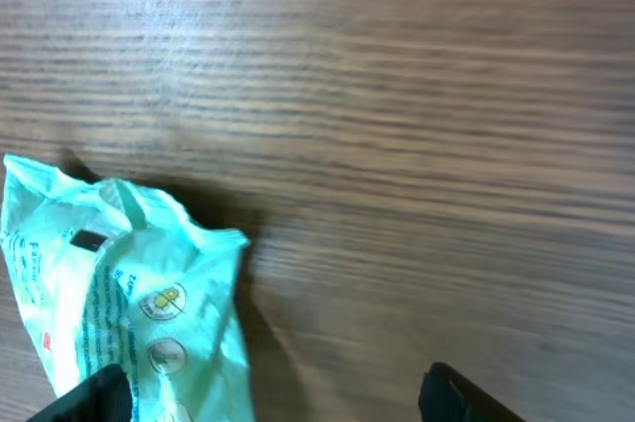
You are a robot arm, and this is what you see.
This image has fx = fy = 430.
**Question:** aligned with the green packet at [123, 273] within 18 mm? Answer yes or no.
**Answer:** no

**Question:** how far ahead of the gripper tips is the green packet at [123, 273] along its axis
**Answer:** about 2.1 cm

